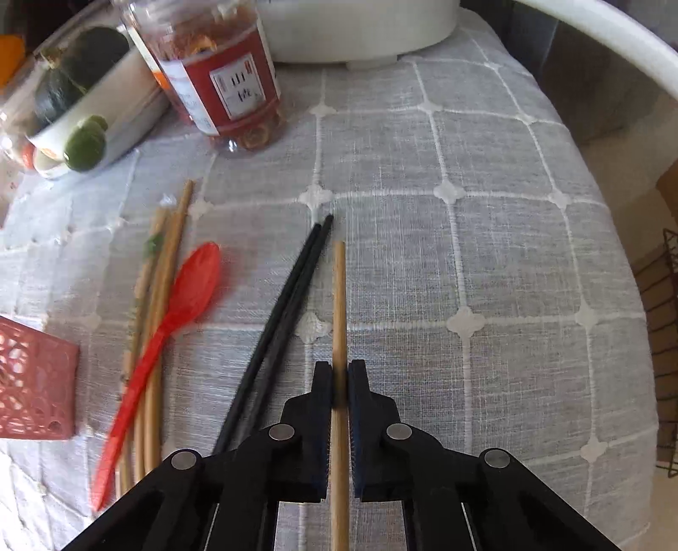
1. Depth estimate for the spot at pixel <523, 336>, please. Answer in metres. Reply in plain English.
The depth at the spot at pixel <523, 336> is 0.127 meters.
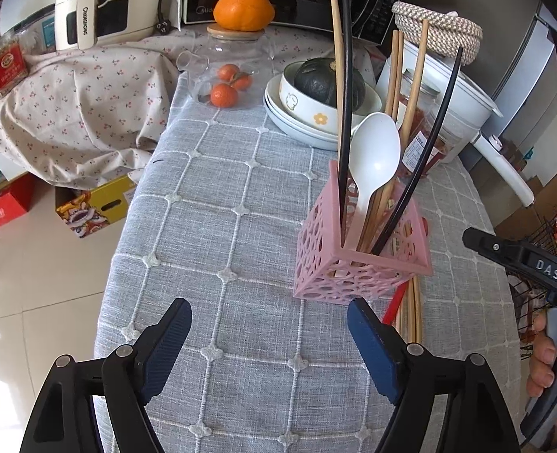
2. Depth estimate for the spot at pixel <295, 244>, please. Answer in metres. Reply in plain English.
The depth at the spot at pixel <295, 244> is 0.237 meters.
